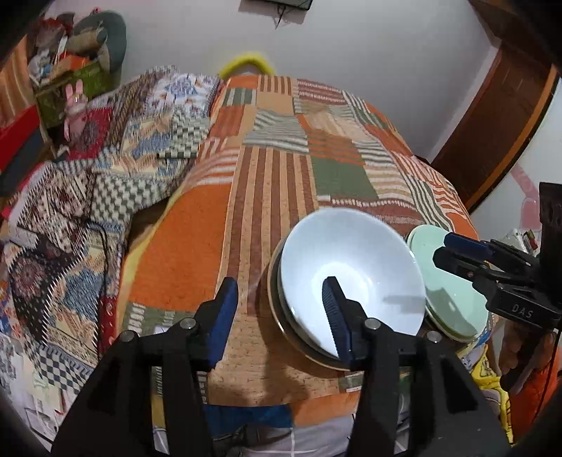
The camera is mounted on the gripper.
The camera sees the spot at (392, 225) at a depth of 0.296 m.
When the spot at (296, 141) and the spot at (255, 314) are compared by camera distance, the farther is the spot at (296, 141).
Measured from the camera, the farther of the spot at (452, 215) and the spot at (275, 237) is the spot at (452, 215).
